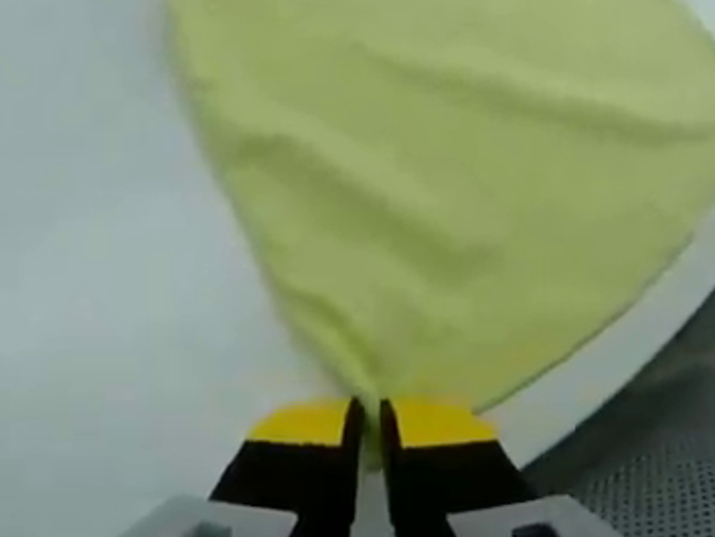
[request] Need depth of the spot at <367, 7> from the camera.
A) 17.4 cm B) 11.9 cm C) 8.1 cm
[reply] A
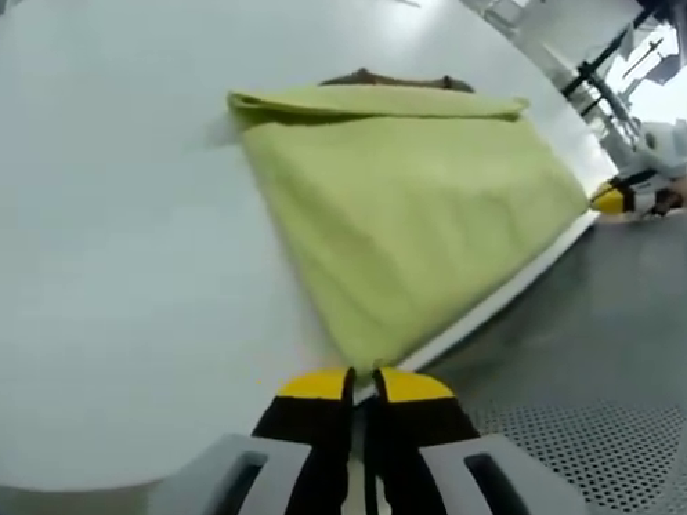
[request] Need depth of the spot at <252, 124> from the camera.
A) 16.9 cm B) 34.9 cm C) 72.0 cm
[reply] A
